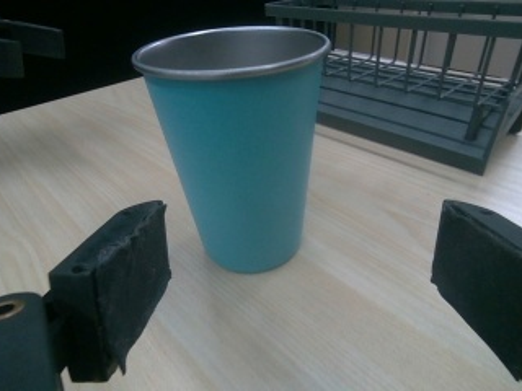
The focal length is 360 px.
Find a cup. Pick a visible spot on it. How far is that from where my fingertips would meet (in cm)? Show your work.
Where the fingertips would meet: pixel (296, 216), depth ~ 11.2 cm
Cup: pixel (237, 145), depth ~ 14.5 cm
Ahead = object depth - fingertip depth = 14.5 - 11.2 = 3.3 cm
Right of the fingertips ~ -2.2 cm
Down from the fingertips ~ -2.7 cm
Distance = sqrt(ahead**2 + right**2 + down**2) = sqrt(3.3**2 + (-2.2)**2 + (-2.7)**2) = 4.8 cm
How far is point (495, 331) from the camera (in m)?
0.070
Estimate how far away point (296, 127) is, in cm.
15.1
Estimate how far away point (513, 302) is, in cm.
6.5
